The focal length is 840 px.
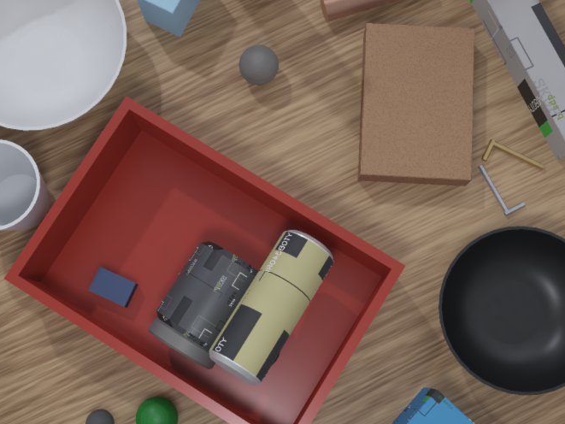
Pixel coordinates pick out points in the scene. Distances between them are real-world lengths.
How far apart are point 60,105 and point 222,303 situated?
274mm

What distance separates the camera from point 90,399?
802 millimetres

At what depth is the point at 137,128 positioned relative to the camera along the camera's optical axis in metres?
0.830

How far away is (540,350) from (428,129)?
0.781ft

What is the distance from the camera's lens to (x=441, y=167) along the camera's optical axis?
2.671ft

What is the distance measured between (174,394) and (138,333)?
2.70 inches

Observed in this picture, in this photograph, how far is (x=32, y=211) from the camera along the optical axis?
76.1 centimetres

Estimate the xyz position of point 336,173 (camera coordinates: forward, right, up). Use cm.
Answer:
(84.2, 5.4, 3.8)

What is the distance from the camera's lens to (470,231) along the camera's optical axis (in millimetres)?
833

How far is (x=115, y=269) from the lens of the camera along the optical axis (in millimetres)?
821

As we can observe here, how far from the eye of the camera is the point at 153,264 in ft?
2.698

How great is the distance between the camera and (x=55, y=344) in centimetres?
81.1

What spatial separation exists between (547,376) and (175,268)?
1.206 feet

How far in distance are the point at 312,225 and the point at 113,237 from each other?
0.661ft

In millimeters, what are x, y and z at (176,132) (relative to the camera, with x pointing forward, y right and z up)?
(772, -98, 74)

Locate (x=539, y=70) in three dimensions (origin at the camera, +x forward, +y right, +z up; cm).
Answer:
(82.0, 24.9, 13.7)

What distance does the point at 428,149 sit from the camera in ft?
2.681
